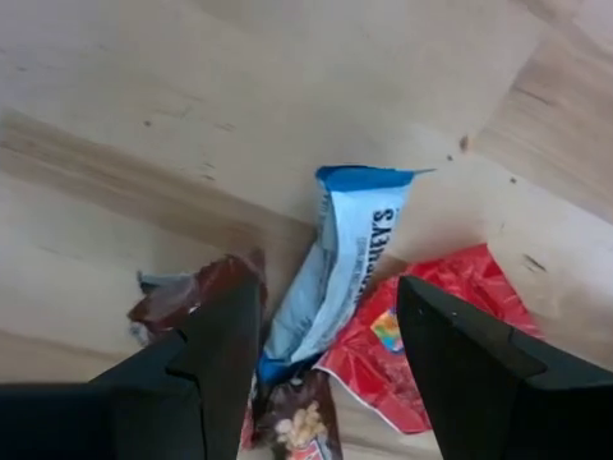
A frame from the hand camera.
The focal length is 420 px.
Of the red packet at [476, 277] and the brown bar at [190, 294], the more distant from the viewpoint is the red packet.
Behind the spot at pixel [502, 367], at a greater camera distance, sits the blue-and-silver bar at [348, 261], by 2.3 inches.
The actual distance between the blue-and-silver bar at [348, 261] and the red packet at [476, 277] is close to 2.4 inches.
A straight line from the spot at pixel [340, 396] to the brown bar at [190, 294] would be 3.6 inches long.
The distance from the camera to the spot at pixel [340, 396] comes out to 7.0 inches.
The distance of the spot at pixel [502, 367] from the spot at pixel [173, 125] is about 4.0 inches.
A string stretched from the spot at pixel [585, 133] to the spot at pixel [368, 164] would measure 3.0 inches.
